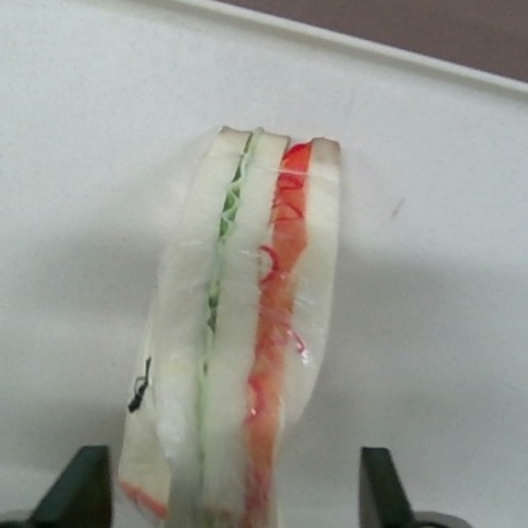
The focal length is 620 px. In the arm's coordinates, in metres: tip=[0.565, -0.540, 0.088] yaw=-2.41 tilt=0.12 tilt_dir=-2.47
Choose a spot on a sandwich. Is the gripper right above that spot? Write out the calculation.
Sandwich: at (239, 344)
Going straight down, the gripper lands at: (236, 452)
Error right in the picture ≈ 0.002 m
Error up in the picture ≈ 0.028 m
Picture right, in the arm's axes = (cos(yaw), sin(yaw)) = (cos(-2.41), sin(-2.41)) = (-0.744, -0.668)
Picture up, in the arm's axes = (-sin(yaw), cos(yaw)) = (0.668, -0.744)
Move = error right × picture right + error up × picture up = 0.002 × (-0.744, -0.668) + 0.028 × (0.668, -0.744) = (0.017, -0.022) m
Target = tip + move = (0.565, -0.540) + (0.017, -0.022) = (0.582, -0.562) m
Distance to move = √(0.017² + (-0.022)²) = 0.028 m
Lined up (within 0.02 m)? 0.028 ≥ 0.02, so no
